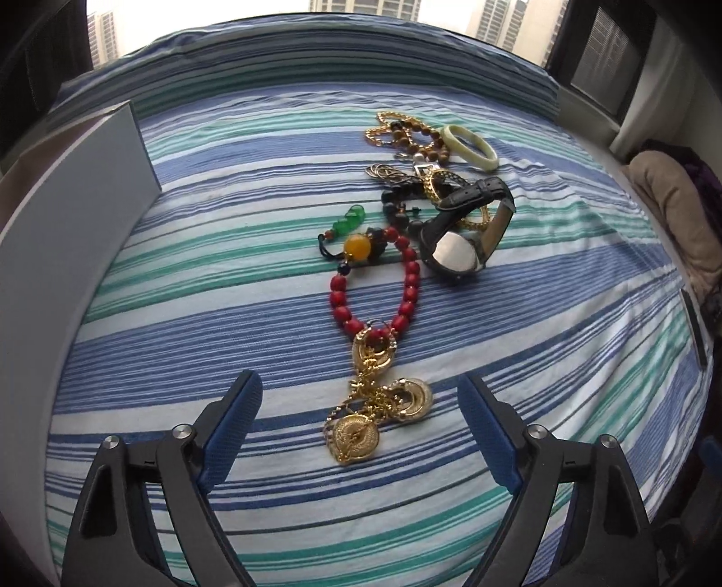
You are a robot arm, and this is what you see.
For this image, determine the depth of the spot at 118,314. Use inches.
around 5.5 inches
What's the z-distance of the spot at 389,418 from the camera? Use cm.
around 13.4 centimeters
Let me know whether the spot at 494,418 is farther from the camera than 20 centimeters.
no
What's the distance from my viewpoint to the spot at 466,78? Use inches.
around 16.2 inches
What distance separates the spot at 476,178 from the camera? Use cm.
around 25.4 centimeters
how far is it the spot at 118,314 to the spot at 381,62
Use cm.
around 53.6 centimeters
